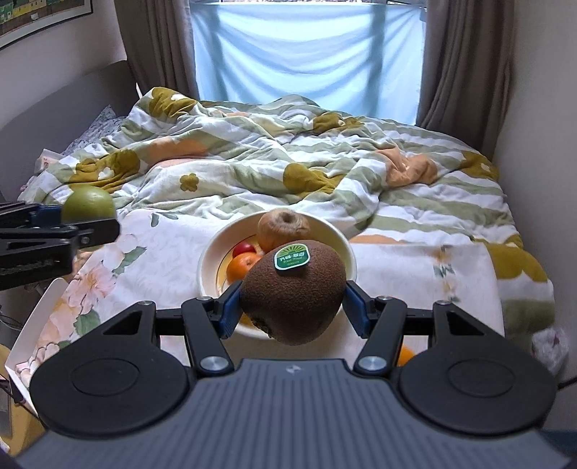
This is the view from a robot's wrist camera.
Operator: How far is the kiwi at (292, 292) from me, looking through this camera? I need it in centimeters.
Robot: Around 10.7 cm.
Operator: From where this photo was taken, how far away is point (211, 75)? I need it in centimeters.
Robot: Around 140.9 cm.
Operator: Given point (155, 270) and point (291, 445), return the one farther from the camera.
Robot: Point (155, 270).
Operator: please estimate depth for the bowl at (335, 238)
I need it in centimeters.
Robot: Around 35.5 cm.
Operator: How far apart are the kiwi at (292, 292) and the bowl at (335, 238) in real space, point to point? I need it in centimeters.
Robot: Around 25.5 cm.
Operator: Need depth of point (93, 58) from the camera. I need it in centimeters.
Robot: Around 99.8 cm.
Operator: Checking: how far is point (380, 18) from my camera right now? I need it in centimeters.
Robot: Around 99.7 cm.
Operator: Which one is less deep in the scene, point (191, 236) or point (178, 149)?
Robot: Point (191, 236).
